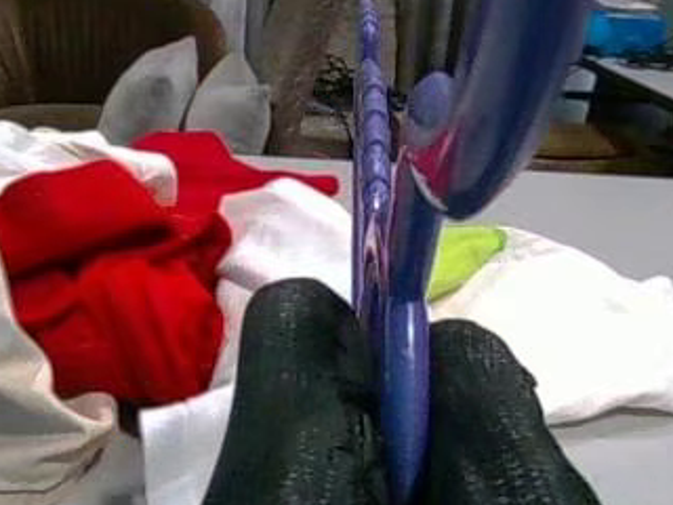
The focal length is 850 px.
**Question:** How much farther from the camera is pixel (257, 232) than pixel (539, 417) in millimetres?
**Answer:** 355 mm

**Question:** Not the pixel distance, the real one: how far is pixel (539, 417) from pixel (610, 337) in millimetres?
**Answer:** 411 mm

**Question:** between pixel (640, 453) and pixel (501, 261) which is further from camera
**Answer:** pixel (501, 261)

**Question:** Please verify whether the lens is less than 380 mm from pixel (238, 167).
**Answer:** no

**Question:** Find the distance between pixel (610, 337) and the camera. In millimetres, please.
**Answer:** 465 mm

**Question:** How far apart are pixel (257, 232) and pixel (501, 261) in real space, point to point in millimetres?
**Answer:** 162 mm

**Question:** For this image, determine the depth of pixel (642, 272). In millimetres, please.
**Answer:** 622 mm

